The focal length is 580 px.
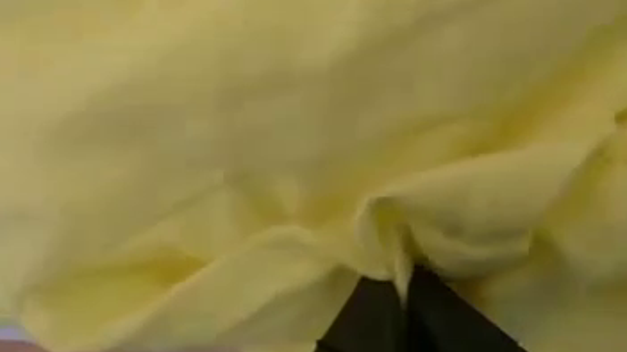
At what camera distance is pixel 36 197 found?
0.126 m

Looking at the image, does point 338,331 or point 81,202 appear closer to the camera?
point 338,331

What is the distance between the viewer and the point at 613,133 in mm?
102

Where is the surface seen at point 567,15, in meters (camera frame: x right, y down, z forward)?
(0.044, -0.028, 0.099)

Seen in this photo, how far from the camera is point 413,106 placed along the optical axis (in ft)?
0.354

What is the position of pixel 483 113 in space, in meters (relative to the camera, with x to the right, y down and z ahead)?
(0.032, -0.012, 0.108)

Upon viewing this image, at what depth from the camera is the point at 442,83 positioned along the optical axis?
0.346 feet

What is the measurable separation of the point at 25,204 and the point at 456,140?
9.1 cm

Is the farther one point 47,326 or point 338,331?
point 47,326

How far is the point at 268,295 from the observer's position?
0.377 ft

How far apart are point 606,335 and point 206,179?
0.287 feet

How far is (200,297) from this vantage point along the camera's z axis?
11.9 cm

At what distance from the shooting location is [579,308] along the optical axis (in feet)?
0.359

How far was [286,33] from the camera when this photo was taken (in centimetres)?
10.7

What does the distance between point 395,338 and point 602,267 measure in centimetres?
5.1

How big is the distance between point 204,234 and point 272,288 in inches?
0.81

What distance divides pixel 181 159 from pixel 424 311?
0.061 m

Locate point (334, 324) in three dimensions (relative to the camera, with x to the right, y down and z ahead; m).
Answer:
(0.003, 0.021, 0.079)

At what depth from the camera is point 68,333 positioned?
5.17 inches

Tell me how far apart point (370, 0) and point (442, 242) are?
4.4 centimetres
